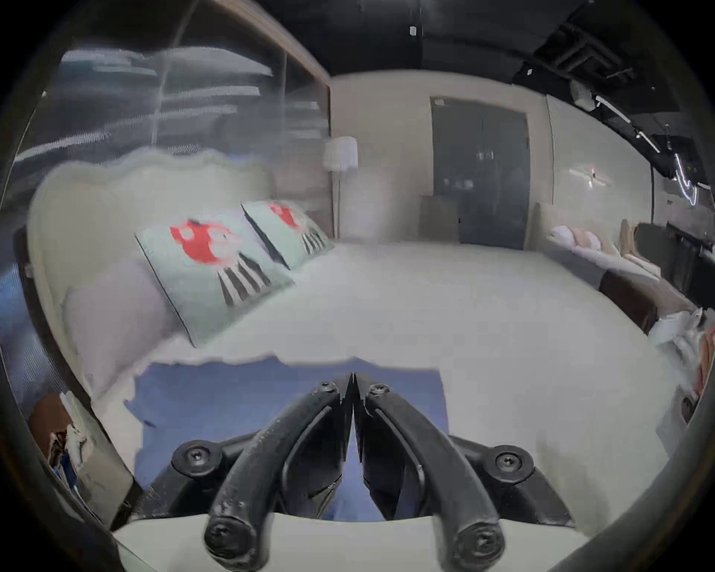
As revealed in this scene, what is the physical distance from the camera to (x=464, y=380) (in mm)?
323

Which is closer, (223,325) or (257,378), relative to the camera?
(257,378)

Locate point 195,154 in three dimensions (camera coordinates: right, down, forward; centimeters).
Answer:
(-82.1, -66.2, 72.1)

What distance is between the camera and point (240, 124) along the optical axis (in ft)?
3.224

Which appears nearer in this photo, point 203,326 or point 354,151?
point 203,326

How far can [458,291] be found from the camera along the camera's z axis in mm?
654

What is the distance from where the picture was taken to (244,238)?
0.638m

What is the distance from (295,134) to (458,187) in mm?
2086

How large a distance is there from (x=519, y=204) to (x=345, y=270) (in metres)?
2.904

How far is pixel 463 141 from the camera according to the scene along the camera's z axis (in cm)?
214.8

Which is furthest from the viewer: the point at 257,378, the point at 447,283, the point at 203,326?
the point at 447,283

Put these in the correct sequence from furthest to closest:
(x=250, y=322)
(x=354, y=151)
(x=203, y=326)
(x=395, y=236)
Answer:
(x=395, y=236) > (x=354, y=151) > (x=250, y=322) > (x=203, y=326)

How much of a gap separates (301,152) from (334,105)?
4.333 ft

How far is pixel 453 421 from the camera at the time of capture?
253mm

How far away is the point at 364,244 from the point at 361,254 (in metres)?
0.223

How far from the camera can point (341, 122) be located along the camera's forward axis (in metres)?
2.370

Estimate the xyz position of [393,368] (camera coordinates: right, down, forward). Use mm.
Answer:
(66, 152, 370)

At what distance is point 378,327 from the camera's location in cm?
49.0

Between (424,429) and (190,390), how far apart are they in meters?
0.436

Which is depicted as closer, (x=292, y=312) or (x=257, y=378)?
(x=257, y=378)

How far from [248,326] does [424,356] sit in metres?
0.427

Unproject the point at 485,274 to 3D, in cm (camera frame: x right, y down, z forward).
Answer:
(53.8, -4.7, 79.2)

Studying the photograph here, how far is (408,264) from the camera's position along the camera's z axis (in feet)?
3.032
